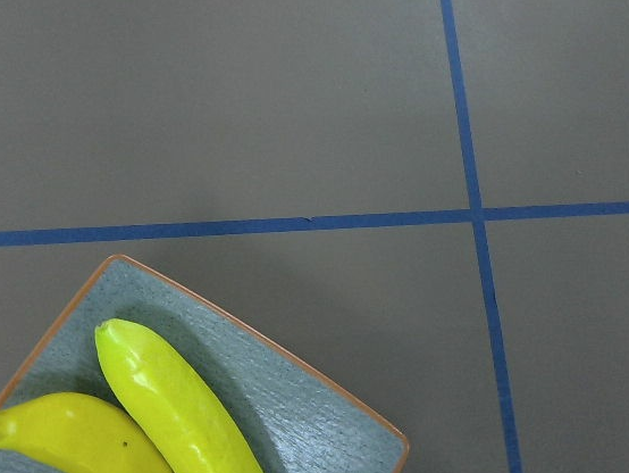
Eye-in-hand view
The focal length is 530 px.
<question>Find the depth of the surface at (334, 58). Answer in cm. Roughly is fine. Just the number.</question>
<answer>42</answer>
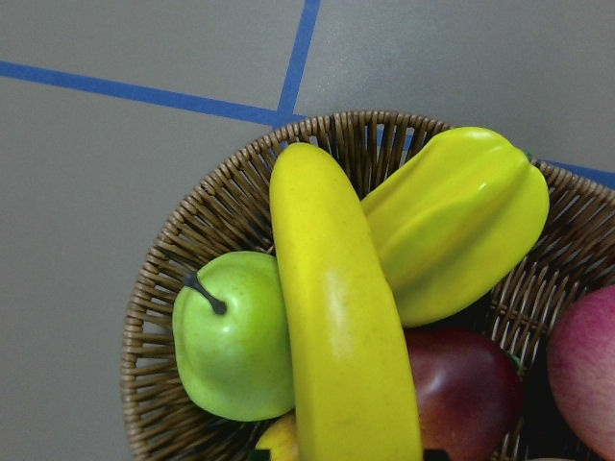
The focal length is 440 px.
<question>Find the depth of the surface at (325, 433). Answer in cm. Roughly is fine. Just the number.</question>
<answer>13</answer>
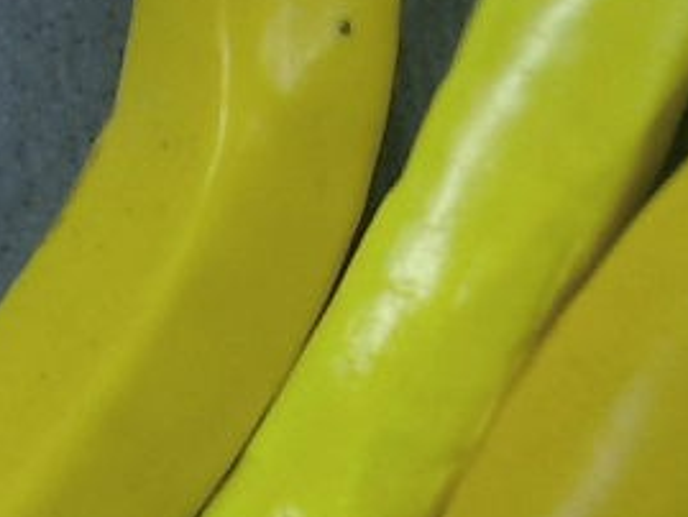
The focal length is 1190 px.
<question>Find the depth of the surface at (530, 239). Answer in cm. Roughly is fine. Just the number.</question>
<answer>17</answer>
